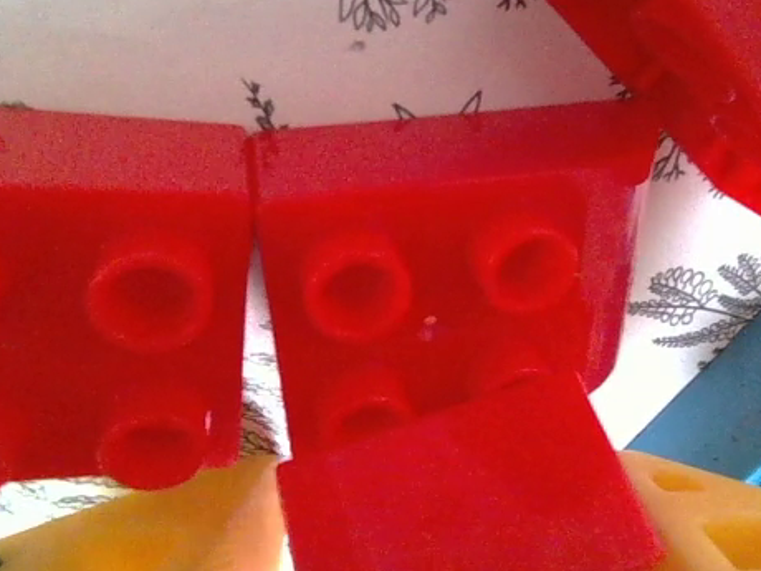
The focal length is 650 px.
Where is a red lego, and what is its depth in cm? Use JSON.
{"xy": [70, 247], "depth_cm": 5.2}
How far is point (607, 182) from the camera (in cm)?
6.4
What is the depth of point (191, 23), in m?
0.064
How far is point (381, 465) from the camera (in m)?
0.061
